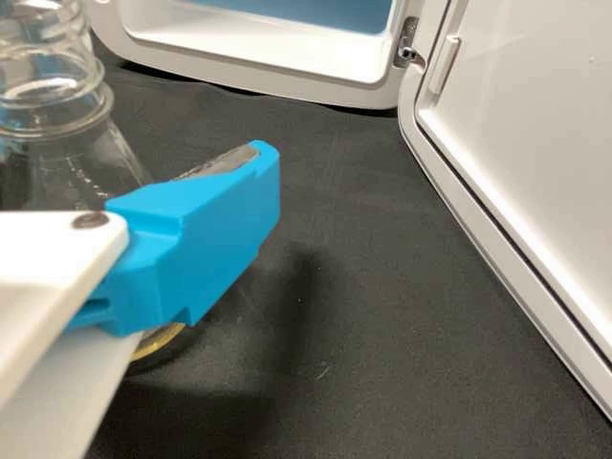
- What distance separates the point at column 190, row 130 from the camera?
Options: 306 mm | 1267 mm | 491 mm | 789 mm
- 306 mm
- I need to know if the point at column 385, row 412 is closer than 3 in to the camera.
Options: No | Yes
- No
